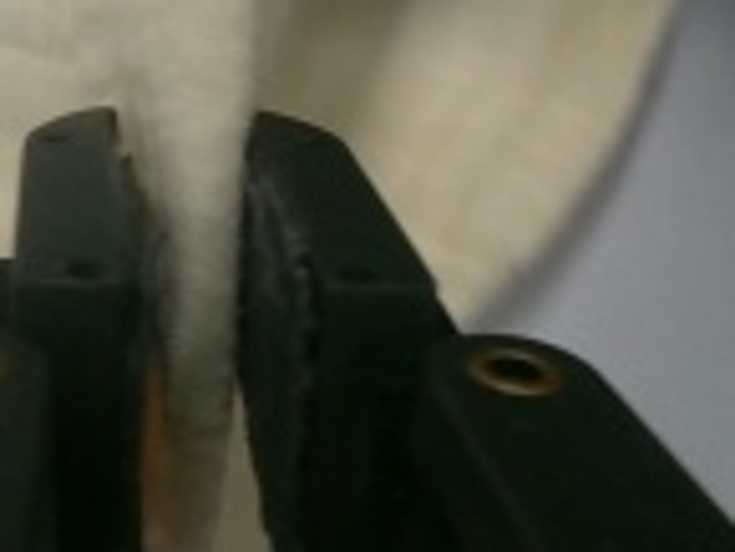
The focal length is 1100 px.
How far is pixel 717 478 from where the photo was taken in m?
0.152

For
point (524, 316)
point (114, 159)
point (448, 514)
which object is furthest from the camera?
point (524, 316)

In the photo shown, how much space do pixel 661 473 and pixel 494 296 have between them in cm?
8.3

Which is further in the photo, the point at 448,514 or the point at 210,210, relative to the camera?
the point at 210,210

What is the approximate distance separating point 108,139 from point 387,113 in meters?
0.068

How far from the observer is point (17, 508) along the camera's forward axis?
61mm

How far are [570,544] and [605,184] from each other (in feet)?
0.349

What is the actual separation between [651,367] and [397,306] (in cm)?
8.1

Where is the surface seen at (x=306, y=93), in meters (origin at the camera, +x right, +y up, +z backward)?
(-0.009, 0.027, -0.164)

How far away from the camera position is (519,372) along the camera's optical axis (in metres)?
0.083

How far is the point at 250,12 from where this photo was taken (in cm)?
11.3

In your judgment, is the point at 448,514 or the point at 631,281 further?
the point at 631,281

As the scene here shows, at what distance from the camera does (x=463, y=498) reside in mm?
74

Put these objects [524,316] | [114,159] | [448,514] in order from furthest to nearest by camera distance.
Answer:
[524,316]
[114,159]
[448,514]

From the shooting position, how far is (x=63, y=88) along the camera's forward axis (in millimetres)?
148

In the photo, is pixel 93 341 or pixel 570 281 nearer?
pixel 93 341

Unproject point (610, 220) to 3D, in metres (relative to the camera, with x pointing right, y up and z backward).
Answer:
(0.032, 0.008, -0.164)

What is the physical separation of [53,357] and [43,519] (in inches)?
0.70

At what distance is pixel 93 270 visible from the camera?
3.19 inches

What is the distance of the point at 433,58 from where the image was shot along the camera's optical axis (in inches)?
6.64

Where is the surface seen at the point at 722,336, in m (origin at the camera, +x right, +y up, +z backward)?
(0.045, -0.008, -0.159)

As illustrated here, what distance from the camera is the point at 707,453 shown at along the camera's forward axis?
15.3cm

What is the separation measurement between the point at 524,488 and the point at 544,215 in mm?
94
